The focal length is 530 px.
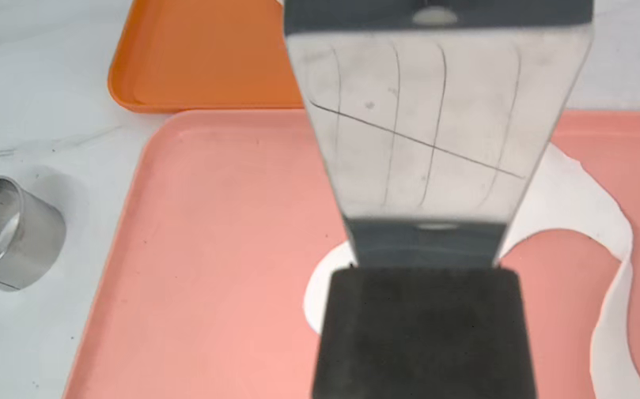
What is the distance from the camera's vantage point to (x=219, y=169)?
406mm

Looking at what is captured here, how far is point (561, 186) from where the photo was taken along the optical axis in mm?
299

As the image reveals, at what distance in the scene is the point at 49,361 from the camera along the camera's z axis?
391mm

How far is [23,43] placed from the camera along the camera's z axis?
0.566m

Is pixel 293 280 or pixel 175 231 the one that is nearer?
pixel 293 280

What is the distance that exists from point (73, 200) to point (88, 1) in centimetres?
19.5

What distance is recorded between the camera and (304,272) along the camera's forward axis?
1.124ft

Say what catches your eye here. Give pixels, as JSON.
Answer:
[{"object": "ring", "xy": [1, 231]}, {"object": "wrapper", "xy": [319, 294]}]

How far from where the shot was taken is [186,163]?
1.382 ft

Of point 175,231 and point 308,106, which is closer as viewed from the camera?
point 308,106

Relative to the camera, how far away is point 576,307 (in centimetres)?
26.5

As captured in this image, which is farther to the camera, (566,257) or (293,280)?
(293,280)

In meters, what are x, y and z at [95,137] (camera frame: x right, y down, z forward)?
(-0.168, -0.039, 0.472)

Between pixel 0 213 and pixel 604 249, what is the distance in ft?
1.383

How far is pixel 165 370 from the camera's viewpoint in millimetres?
350

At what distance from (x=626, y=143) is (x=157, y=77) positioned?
352mm

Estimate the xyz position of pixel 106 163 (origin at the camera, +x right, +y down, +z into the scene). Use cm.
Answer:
(-15.6, -2.0, 45.4)

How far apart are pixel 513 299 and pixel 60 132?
0.481 metres
